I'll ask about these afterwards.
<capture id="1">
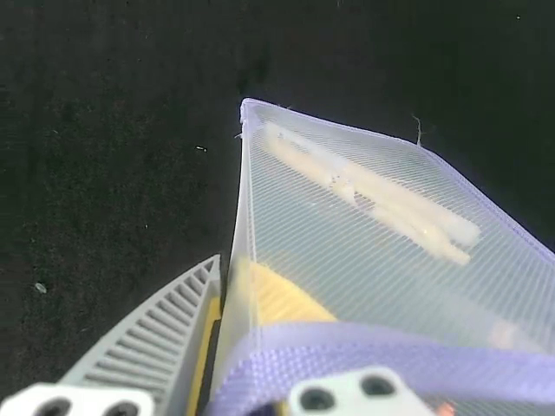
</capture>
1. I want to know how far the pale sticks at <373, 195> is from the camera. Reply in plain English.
The z-distance from the camera to the pale sticks at <373, 195> is 0.242 m.
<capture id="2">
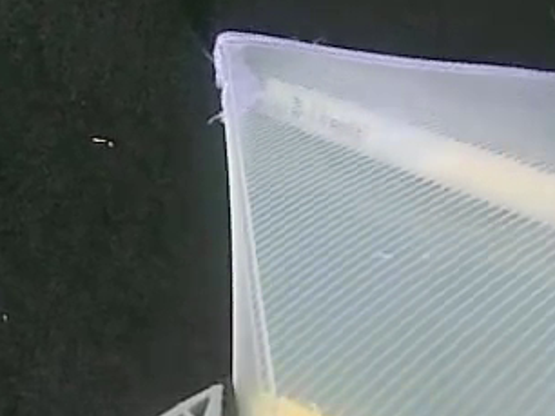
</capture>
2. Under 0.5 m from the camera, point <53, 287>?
Yes
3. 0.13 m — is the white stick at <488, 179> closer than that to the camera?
No
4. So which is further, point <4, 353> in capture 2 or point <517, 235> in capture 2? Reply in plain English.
Looking at point <4, 353> in capture 2 and point <517, 235> in capture 2, the one further back is point <4, 353> in capture 2.
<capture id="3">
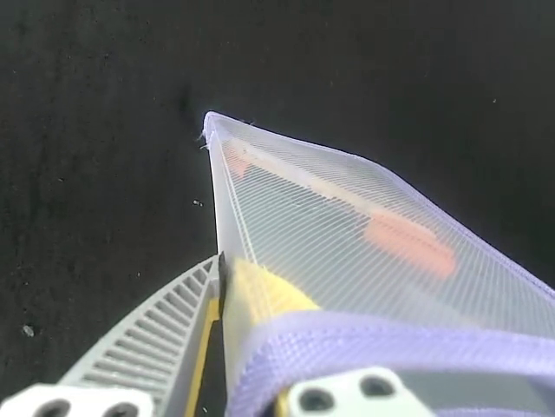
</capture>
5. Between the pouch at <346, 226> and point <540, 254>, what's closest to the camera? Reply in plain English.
Of the pouch at <346, 226> and point <540, 254>, the shallower in depth is the pouch at <346, 226>.
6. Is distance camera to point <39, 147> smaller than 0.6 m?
Yes
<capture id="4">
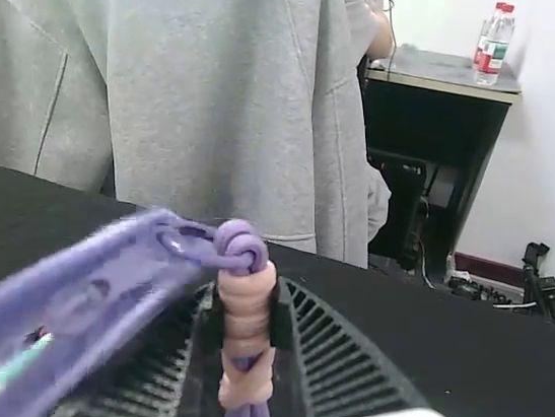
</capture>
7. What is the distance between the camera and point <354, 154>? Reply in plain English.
The camera sees point <354, 154> at a depth of 0.498 m.
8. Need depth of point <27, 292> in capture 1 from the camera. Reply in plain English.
The estimated depth of point <27, 292> in capture 1 from the camera is 0.245 m.
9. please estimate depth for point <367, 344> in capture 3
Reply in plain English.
Point <367, 344> in capture 3 has a depth from the camera of 0.093 m.
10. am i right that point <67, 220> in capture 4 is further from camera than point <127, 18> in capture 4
No
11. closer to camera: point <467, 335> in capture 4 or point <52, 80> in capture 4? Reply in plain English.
Checking point <467, 335> in capture 4 against point <52, 80> in capture 4, the one with less depth is point <467, 335> in capture 4.
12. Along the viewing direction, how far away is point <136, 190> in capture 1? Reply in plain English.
In camera coordinates, point <136, 190> in capture 1 has a depth of 0.250 m.
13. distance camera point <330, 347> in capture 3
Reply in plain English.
The camera is separated from point <330, 347> in capture 3 by 0.090 m.
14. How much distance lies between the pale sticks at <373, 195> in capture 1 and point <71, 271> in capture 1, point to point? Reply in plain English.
The distance separating the pale sticks at <373, 195> in capture 1 and point <71, 271> in capture 1 is roughly 0.194 m.
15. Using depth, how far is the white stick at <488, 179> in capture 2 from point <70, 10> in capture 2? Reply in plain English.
distance from the white stick at <488, 179> in capture 2 to point <70, 10> in capture 2 is roughly 0.131 m
